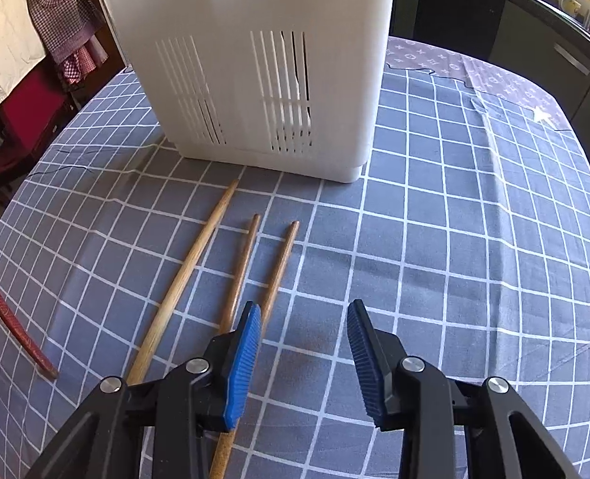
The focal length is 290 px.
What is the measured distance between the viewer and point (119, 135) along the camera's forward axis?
22.8 cm

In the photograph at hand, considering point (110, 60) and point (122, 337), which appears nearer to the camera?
point (122, 337)

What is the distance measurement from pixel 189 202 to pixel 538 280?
0.23 meters

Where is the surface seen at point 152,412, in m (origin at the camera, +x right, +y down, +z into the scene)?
(-0.039, 0.047, 0.063)

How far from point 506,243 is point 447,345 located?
3.07 inches

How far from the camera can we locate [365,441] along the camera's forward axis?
0.11m

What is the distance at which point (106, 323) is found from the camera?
0.14m

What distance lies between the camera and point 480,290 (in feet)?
0.44

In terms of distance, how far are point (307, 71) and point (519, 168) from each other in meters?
0.18

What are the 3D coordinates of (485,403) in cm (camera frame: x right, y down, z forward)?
(5.1, 4.4, 5.7)

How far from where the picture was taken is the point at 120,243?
16.8cm

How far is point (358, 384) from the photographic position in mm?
121

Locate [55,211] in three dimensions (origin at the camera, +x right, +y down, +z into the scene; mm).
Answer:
(-209, -24, 191)

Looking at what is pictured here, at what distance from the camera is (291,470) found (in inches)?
4.03

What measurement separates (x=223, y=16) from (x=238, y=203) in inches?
4.26

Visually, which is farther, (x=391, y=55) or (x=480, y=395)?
(x=391, y=55)

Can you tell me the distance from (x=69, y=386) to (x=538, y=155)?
395 millimetres

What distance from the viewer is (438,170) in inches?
6.98

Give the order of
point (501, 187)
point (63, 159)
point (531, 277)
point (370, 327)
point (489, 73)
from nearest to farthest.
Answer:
point (370, 327) → point (531, 277) → point (501, 187) → point (63, 159) → point (489, 73)

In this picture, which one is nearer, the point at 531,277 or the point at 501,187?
the point at 531,277

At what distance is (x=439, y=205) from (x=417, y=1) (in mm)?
1497

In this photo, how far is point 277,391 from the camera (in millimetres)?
122

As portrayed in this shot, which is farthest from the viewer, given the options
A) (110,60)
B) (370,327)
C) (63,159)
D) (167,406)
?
(110,60)
